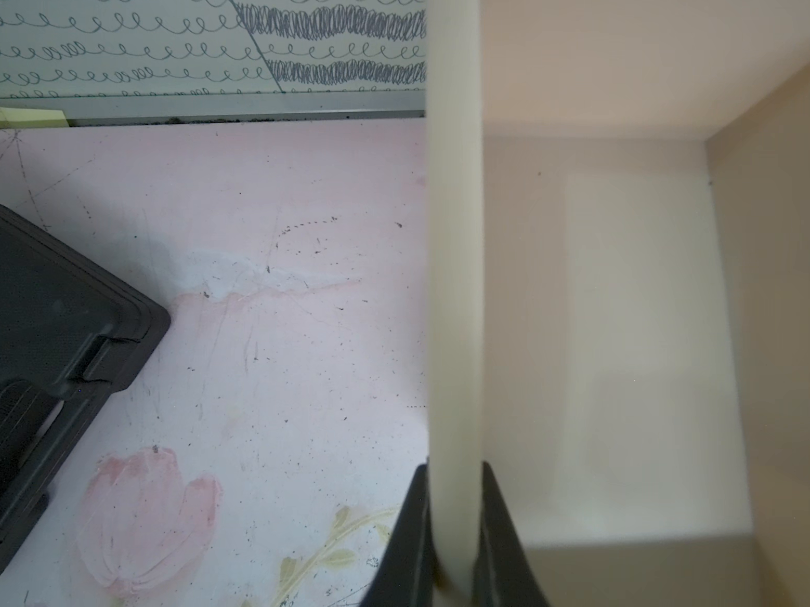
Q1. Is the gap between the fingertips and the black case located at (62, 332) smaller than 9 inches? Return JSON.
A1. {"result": false}

